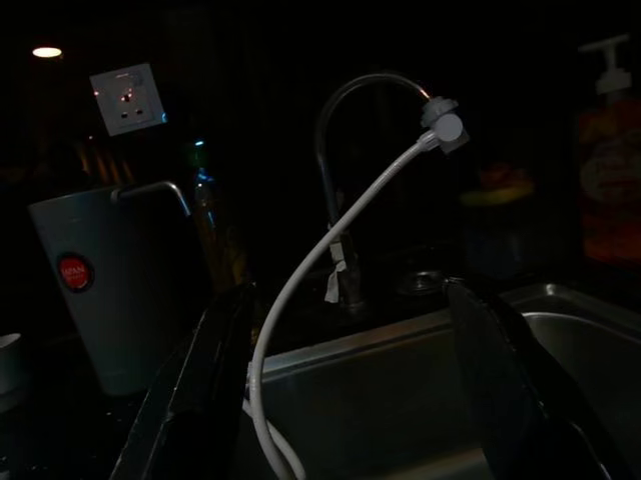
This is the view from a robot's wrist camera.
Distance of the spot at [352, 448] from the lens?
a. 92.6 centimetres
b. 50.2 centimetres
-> b.
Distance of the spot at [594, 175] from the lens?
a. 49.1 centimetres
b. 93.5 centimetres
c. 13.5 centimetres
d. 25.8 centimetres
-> a.
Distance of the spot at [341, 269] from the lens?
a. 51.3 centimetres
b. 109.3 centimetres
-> a.
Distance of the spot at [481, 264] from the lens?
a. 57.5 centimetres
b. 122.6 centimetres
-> a.
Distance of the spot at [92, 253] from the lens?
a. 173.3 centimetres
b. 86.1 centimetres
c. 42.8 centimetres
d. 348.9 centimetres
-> c.
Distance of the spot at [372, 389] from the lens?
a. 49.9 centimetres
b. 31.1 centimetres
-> a.
